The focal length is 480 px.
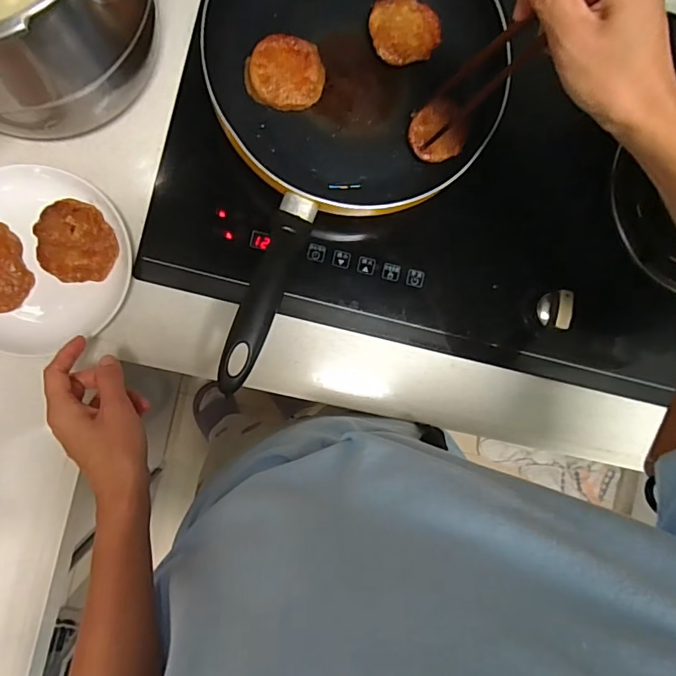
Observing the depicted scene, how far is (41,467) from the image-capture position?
46.3 centimetres

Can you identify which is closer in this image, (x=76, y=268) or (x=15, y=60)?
(x=15, y=60)

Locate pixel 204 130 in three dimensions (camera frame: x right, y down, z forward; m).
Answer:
(-0.133, -0.205, 0.477)

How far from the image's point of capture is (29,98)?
0.403 meters

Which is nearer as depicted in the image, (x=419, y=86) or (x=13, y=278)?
(x=13, y=278)

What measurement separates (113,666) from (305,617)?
18.4 cm

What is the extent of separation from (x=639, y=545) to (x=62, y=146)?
55.1 cm

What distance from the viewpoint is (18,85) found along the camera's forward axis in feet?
1.288

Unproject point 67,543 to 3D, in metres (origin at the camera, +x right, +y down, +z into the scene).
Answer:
(-0.265, 0.201, 0.459)

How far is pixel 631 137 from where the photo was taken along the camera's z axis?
0.291 metres

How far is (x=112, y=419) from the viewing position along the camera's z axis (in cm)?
35.7

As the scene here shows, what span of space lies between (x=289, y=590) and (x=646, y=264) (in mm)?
500

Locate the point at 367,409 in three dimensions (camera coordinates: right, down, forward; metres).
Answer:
(0.031, 0.076, 0.505)

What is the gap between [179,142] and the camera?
0.478 m

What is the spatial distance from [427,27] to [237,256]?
29.8cm

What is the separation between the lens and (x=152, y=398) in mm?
1146

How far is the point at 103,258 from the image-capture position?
1.483 ft

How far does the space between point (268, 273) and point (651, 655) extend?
33.9cm

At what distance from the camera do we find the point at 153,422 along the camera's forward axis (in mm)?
1153

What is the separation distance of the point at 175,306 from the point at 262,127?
0.200 m

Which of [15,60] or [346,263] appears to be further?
[346,263]

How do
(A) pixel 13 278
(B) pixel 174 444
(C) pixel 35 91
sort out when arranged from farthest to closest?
(B) pixel 174 444 → (A) pixel 13 278 → (C) pixel 35 91

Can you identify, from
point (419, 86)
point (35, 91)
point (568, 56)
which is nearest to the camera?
point (568, 56)
